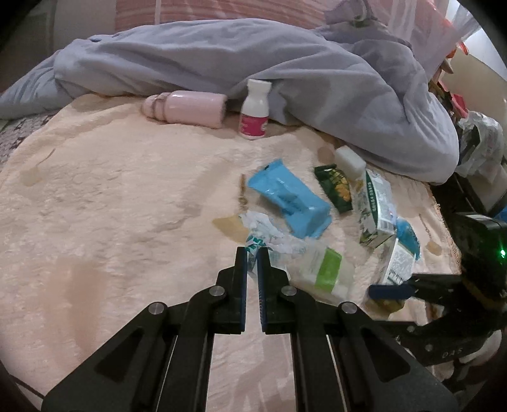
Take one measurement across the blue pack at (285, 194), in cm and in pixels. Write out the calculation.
True span ≈ 12.0 cm
Endpoints: (261, 170), (323, 231)
Span in pixels = √((323 - 261)² + (231 - 170)²) = 87 px
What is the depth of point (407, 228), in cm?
23.8
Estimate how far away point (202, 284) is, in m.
0.177
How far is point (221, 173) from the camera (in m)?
0.265
